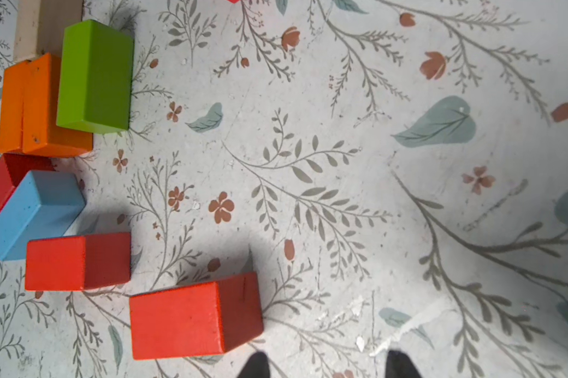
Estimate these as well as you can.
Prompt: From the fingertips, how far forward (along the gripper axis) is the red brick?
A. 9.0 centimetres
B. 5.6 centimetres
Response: B

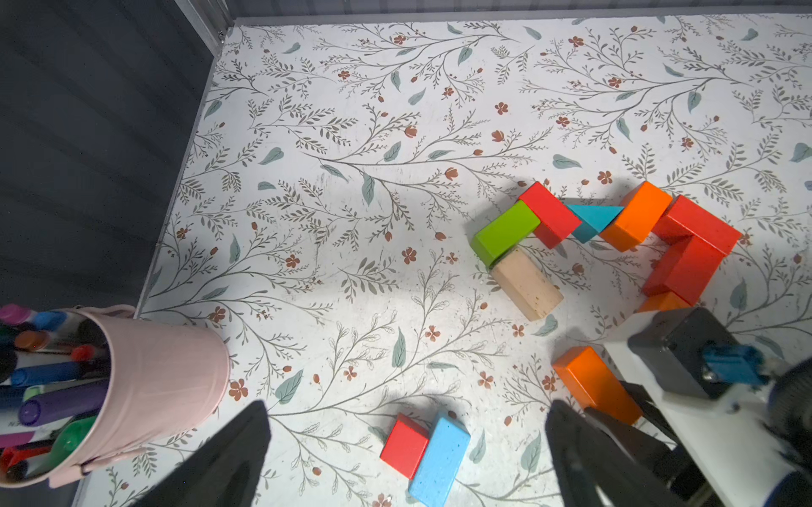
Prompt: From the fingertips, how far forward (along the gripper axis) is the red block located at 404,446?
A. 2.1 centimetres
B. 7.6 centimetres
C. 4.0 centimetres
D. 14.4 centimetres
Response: B

